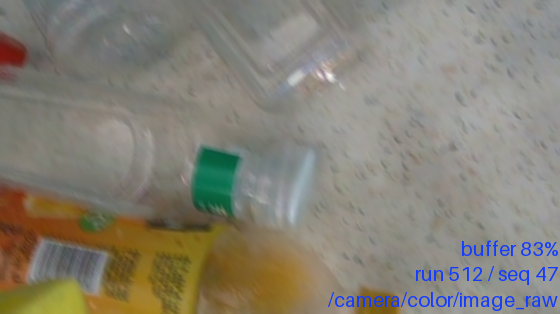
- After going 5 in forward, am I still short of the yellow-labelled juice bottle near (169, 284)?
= no
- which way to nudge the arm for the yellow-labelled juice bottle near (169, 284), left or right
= left
